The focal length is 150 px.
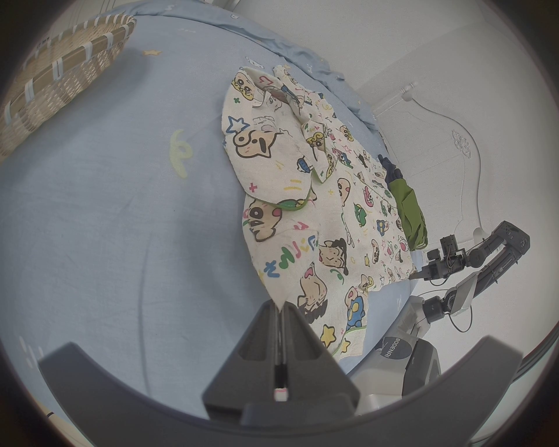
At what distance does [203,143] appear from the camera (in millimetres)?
128

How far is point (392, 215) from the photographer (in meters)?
0.413

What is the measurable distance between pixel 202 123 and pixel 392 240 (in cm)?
47.4

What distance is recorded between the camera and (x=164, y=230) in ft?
0.305

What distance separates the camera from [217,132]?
14.0cm

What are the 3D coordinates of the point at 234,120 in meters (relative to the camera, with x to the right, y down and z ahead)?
(-0.046, -0.106, 0.134)

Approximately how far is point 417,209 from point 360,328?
0.616 metres

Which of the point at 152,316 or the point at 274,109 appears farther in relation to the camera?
the point at 274,109

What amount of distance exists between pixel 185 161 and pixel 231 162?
1.67 inches

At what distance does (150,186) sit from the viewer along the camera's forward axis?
0.092 meters

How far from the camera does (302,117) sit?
0.751ft

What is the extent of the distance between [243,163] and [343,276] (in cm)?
16.6

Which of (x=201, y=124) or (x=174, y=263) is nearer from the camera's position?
(x=174, y=263)

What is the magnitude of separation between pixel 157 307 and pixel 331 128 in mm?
439

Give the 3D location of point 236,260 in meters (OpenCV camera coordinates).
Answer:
(-0.035, 0.030, 0.119)

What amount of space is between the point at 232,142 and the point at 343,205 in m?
0.192

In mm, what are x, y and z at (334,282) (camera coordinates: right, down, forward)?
(59, 64, 152)

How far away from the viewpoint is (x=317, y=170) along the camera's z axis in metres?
0.178

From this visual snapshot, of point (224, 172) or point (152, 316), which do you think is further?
point (224, 172)

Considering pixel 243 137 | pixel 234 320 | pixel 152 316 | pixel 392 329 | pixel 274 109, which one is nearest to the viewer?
pixel 152 316

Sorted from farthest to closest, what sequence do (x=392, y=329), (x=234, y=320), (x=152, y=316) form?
(x=392, y=329)
(x=234, y=320)
(x=152, y=316)

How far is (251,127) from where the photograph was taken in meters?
0.139

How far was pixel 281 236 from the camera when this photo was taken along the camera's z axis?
105 millimetres
